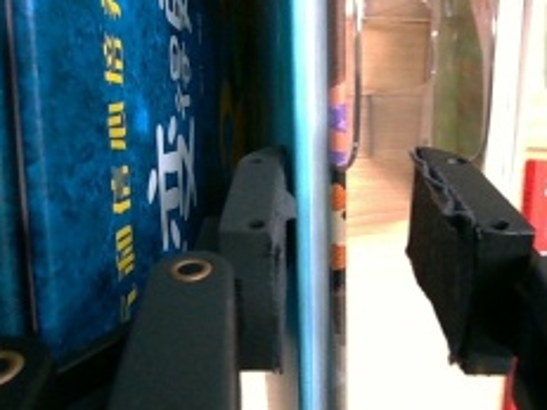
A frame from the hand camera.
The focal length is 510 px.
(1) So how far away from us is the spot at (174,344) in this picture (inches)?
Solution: 2.5 inches, roughly.
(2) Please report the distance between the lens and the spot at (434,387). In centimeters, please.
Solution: Estimated at 43.5 centimeters.
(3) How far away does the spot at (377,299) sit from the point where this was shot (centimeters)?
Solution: Close to 40.3 centimeters.
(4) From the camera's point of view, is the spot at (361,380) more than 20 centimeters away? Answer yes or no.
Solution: Yes.
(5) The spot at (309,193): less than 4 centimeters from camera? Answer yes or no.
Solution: No.
